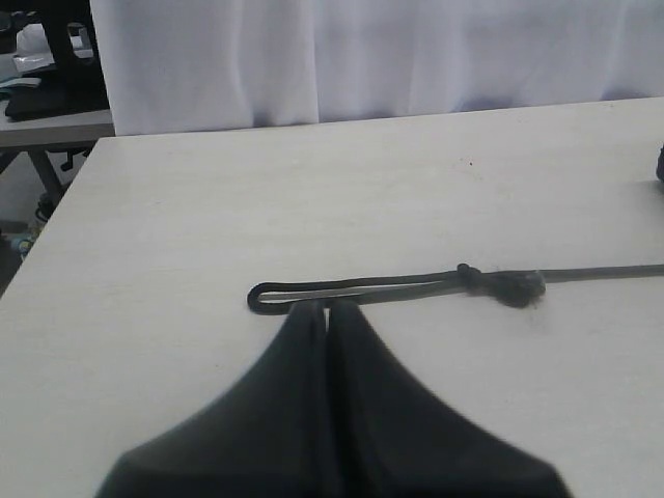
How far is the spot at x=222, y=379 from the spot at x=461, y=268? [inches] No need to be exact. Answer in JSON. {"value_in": 8}
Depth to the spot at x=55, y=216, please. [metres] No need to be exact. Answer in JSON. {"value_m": 0.50}
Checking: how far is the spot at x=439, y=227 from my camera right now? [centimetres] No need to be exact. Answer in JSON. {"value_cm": 46}
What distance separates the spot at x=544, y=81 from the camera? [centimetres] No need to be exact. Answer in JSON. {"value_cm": 68}
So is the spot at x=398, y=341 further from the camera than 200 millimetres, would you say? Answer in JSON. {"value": true}
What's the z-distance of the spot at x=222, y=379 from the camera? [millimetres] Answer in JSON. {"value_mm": 331}
